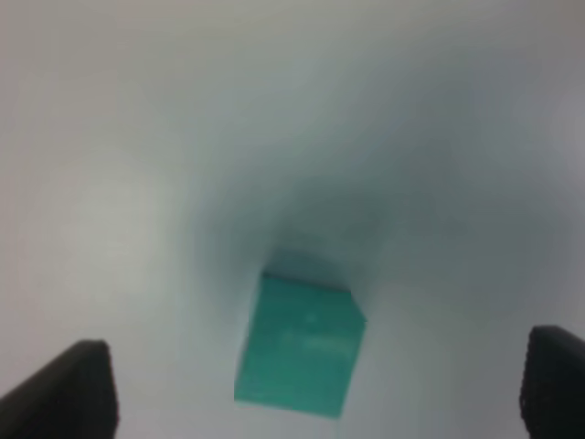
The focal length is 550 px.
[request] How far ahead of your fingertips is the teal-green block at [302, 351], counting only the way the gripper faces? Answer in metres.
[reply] I'd say 0.070 metres.
